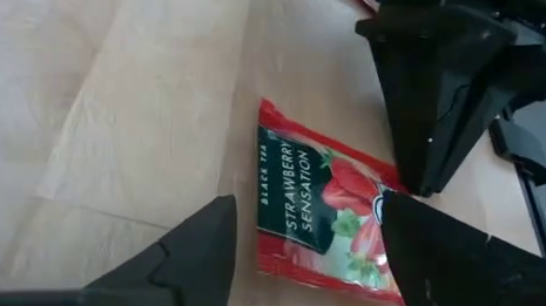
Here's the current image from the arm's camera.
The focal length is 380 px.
### How far from the camera would you say the red strawberry tea sachet near <316, 197> is? No need to be exact.
119mm, roughly.

### Give me the side offset to the red strawberry tea sachet near <316, 197>, measured from the fingertips. No need to be exact.
Estimate: 4mm to the right.

